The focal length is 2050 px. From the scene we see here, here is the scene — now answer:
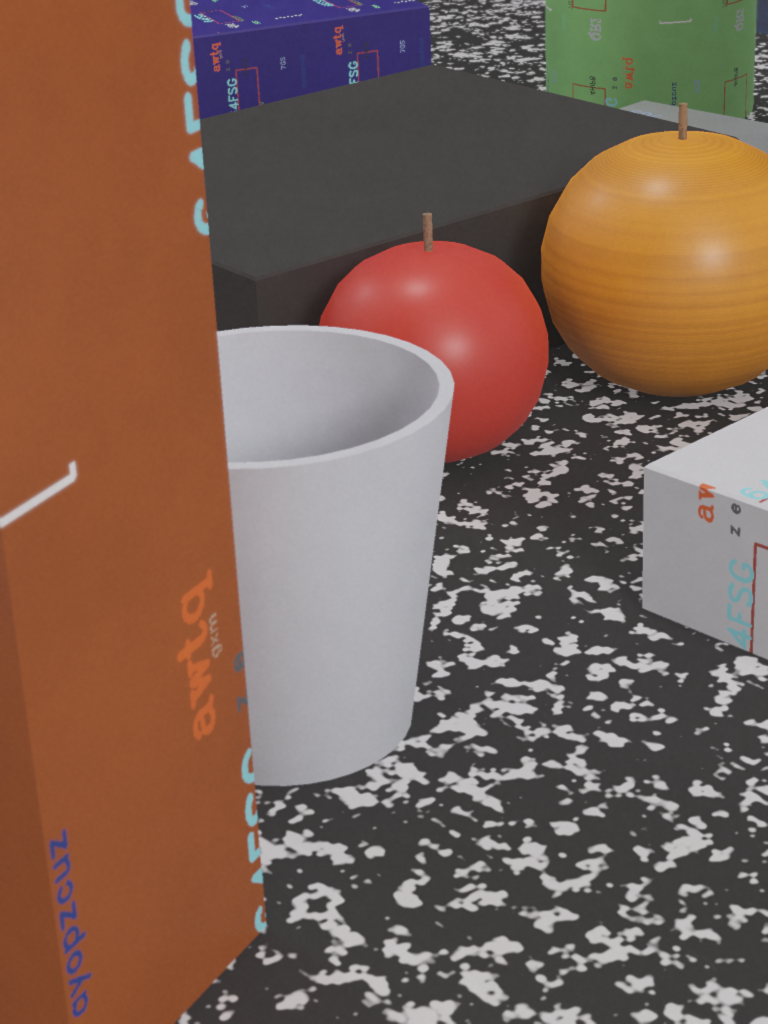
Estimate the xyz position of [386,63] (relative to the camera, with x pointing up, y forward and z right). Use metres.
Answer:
(0.182, 0.832, 0.001)

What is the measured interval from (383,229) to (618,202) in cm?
7.0

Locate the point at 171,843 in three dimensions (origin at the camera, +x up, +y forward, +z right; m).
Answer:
(-0.057, 0.351, -0.036)

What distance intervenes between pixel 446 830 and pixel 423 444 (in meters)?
0.078

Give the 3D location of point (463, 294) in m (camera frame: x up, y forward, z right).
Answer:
(0.057, 0.541, 0.021)

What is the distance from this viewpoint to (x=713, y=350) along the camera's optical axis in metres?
0.578

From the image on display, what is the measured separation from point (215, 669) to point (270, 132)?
384 mm

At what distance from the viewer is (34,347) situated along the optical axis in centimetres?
29.3

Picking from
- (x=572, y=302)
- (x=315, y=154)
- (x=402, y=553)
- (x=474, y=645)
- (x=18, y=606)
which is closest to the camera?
(x=18, y=606)

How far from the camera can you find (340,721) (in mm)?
425

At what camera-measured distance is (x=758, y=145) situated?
0.757 meters

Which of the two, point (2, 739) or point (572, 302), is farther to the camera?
point (572, 302)

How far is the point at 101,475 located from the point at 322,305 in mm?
276

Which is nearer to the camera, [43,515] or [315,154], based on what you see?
[43,515]

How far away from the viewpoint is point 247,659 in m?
0.413

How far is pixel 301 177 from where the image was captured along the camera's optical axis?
25.69 inches

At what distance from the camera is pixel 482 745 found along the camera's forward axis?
0.442m

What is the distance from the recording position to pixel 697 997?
1.194ft

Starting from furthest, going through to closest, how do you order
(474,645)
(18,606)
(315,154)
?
(315,154) → (474,645) → (18,606)

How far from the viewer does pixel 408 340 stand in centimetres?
53.8

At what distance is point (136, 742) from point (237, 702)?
3.1 cm

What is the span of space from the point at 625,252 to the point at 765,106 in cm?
37.1
